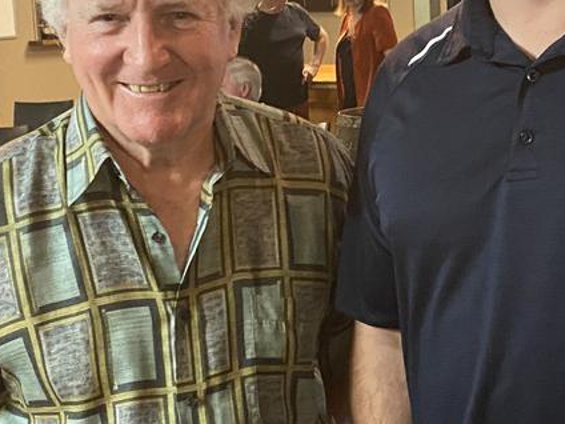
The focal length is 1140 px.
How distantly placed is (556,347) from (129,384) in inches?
21.0

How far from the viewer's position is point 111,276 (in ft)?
4.64

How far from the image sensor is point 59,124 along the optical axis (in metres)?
1.50

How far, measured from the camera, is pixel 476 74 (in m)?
1.24

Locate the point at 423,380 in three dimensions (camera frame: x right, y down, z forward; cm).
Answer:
(16, 19, 132)

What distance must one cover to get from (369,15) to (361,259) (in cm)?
563

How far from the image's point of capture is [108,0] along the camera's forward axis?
1368mm

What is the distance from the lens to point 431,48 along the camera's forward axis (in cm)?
132

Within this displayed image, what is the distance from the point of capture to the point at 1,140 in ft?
19.0

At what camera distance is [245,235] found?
1.48m

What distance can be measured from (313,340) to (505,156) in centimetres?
46

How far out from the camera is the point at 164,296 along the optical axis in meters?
1.41

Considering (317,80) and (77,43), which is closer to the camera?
(77,43)

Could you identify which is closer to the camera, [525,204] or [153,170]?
[525,204]

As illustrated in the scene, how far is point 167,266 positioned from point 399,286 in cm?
29

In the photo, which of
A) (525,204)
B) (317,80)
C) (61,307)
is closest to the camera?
(525,204)

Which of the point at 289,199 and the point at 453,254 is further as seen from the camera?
the point at 289,199

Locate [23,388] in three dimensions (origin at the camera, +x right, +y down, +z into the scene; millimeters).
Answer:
(-314, 214, 1458)

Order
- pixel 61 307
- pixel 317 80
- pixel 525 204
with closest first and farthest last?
pixel 525 204
pixel 61 307
pixel 317 80

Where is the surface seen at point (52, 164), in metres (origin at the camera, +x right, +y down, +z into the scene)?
(-0.28, -0.06, 1.45)

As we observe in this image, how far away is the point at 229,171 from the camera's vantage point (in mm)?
1486

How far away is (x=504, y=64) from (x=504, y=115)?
2.4 inches

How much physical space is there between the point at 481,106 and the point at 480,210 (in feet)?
0.38
